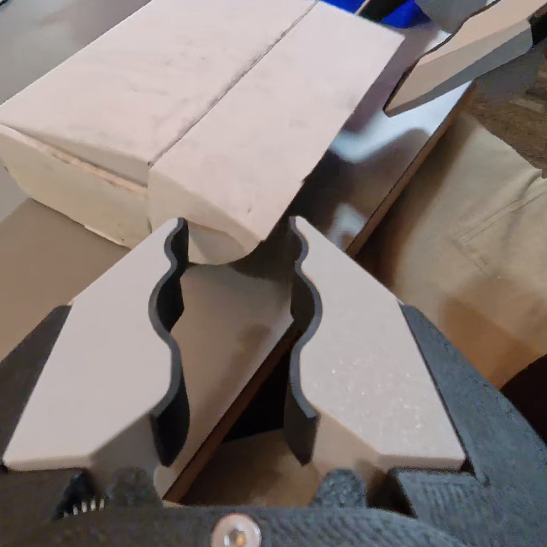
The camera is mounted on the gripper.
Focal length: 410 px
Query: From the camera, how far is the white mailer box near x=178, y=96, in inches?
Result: Approximately 6.8 inches.
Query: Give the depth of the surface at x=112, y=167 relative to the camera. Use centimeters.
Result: Approximately 16.2 centimeters.
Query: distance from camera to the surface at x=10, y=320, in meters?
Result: Approximately 0.184 meters.
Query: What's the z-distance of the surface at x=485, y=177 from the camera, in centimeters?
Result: Approximately 33.1 centimeters.
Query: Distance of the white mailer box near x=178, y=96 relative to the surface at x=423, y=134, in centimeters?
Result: Approximately 16.7 centimeters.
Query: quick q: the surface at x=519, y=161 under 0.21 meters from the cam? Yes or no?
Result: No.
